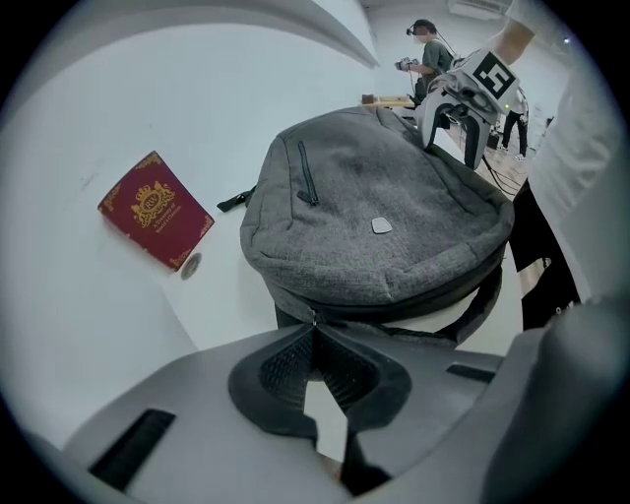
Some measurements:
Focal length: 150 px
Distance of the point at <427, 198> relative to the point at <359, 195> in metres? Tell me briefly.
It's about 0.088 meters.

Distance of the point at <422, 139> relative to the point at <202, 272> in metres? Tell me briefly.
It's about 0.447 meters.

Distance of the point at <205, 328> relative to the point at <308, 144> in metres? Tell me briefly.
It's about 0.322 meters.

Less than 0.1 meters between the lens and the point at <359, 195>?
no

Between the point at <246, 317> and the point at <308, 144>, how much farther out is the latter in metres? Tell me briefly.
Something like 0.044 meters.

